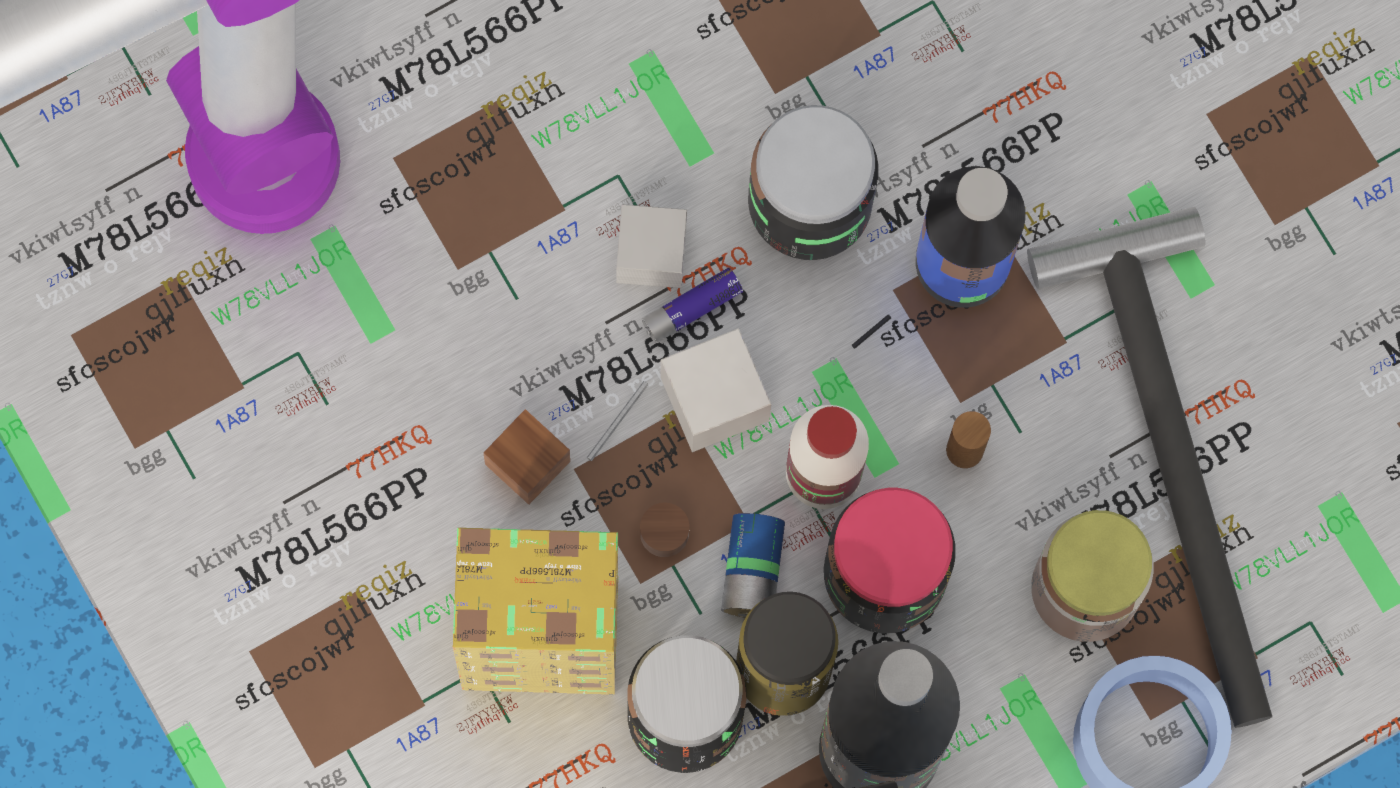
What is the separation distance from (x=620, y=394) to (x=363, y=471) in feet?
0.556

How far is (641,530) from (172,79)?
1.327 feet

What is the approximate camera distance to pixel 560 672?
9.744 feet

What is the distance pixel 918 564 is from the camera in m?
2.971

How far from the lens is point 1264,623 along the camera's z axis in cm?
306.9

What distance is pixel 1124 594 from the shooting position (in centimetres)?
296.8

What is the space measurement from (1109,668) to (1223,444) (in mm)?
162

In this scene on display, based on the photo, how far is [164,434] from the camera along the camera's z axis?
121.42 inches

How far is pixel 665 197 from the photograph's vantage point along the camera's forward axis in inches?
122.87

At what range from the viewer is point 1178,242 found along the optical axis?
3095 mm

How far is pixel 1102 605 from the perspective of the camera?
2.966 meters

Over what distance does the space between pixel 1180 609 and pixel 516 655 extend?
0.442 m

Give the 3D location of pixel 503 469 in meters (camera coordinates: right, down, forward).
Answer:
(-0.123, 0.047, 3.043)

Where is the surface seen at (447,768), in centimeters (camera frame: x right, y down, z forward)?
(-15.7, 23.3, 304.2)
